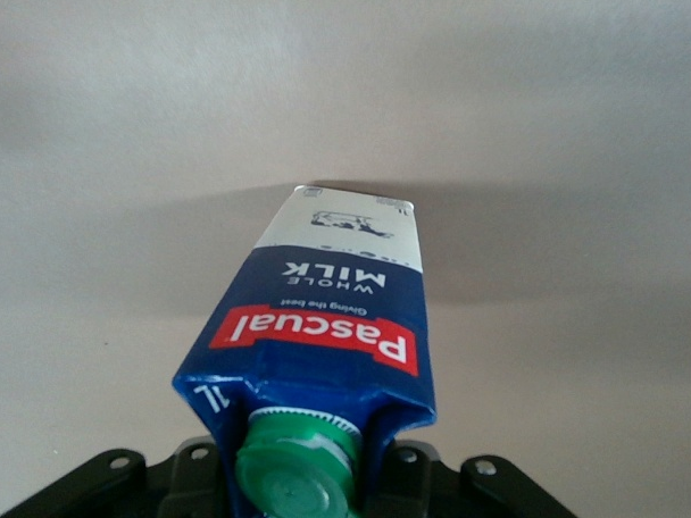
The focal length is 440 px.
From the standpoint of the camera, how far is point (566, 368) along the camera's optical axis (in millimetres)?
338

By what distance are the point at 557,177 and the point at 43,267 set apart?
0.37 m

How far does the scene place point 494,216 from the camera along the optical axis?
292 mm

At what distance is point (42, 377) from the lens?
0.37m

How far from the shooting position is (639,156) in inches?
10.70

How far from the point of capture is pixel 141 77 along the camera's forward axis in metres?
0.27

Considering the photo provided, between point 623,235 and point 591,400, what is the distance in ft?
0.46

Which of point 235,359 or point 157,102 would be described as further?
point 157,102

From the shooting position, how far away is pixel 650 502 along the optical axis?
15.40 inches

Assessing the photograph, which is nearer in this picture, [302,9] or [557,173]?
[302,9]

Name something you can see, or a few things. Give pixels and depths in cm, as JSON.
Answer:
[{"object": "carton", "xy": [327, 309], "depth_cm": 13.0}]

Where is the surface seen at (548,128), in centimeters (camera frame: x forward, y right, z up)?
(26.8, 12.3, 7.9)

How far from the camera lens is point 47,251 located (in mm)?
323

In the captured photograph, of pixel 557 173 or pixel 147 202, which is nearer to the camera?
pixel 557 173

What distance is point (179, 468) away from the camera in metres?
0.11

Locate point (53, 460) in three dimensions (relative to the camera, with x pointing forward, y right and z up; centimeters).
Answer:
(41.6, -28.2, -19.5)

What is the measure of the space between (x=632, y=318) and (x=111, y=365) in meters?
0.41

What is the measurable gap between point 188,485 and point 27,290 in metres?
0.32
